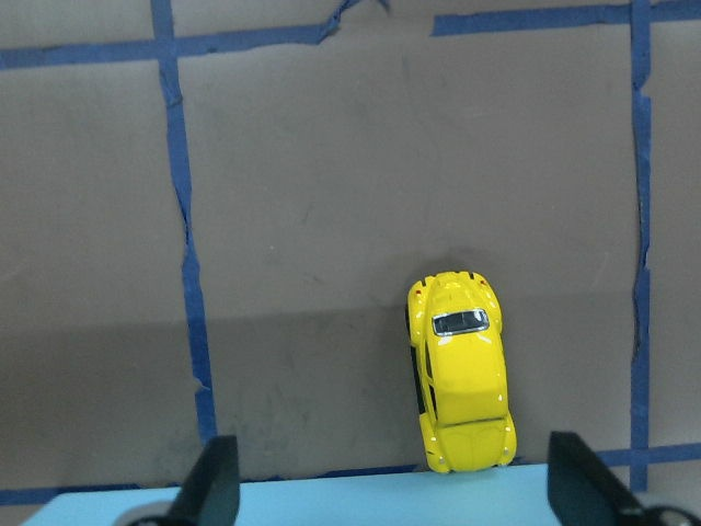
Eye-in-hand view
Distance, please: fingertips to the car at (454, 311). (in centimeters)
10.0 cm
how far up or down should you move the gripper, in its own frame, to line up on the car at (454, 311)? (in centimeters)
2.7 cm up
